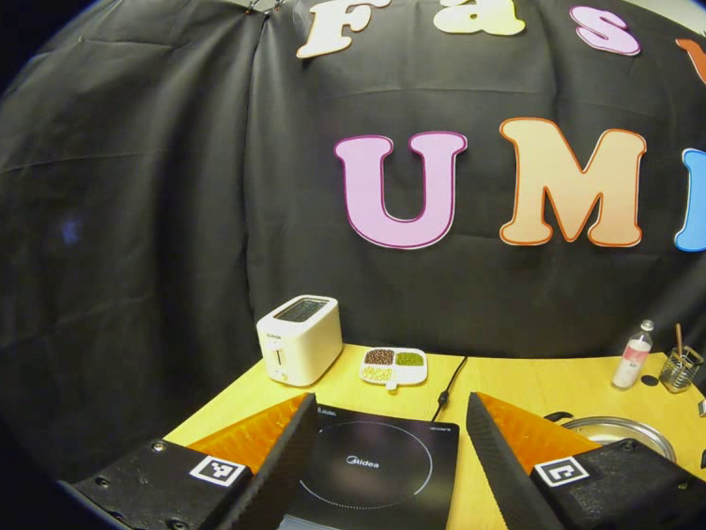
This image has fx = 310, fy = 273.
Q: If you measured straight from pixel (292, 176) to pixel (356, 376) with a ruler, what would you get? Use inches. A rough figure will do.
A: 22 inches
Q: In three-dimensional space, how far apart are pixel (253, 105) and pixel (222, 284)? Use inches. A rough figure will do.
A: 23 inches
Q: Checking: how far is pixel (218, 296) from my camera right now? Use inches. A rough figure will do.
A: 30 inches
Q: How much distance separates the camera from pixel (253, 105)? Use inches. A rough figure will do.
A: 28 inches
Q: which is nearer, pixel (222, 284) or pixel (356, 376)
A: pixel (356, 376)
